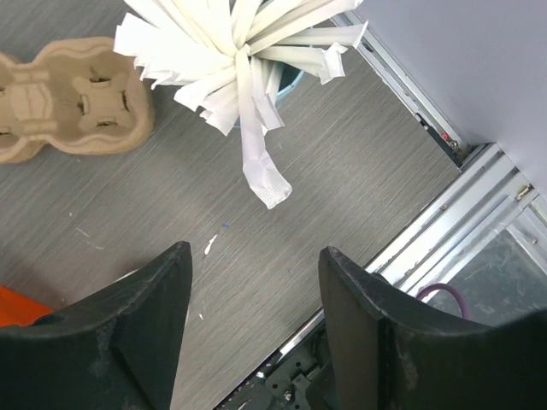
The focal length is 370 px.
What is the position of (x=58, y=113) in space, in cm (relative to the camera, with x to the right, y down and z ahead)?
(-20.8, -8.9, 34.9)

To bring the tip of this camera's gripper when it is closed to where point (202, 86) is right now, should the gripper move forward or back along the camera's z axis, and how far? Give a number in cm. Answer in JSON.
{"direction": "forward", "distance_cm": 8.1}

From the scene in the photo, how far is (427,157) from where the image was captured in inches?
17.97

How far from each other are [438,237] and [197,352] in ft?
1.09

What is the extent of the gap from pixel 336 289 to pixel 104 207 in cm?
37.6

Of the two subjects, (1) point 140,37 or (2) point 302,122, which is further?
(2) point 302,122

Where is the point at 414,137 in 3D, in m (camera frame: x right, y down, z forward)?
(0.171, -0.082, 0.452)

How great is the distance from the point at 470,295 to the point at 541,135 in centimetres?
20.7

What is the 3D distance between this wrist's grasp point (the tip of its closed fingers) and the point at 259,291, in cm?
31.4

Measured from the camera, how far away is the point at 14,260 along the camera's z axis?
0.42m

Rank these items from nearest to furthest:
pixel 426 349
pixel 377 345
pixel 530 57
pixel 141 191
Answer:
pixel 426 349, pixel 377 345, pixel 530 57, pixel 141 191

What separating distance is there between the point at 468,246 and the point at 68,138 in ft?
1.55

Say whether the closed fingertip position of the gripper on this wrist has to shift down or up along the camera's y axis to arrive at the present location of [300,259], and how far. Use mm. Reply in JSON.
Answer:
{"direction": "down", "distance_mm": 46}

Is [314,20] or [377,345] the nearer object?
[377,345]

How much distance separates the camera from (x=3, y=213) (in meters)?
0.41

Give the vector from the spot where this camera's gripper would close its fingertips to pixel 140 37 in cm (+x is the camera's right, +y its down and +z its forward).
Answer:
(-6.8, -11.6, 5.9)

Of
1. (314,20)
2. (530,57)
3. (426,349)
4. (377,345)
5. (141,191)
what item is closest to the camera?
(426,349)

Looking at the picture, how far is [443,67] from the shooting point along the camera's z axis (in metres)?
0.43

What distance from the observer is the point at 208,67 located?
25.8 centimetres

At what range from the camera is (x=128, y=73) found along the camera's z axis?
37.0 centimetres

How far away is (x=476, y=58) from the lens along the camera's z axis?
381 mm

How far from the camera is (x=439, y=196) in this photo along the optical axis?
46.3 cm

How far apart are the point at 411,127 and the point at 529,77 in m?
0.13

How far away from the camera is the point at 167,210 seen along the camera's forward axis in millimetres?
430

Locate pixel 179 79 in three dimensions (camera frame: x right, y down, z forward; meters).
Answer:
(-0.061, -0.081, 0.237)

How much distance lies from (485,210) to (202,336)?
0.39 m

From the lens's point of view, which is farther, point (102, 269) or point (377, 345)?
point (102, 269)
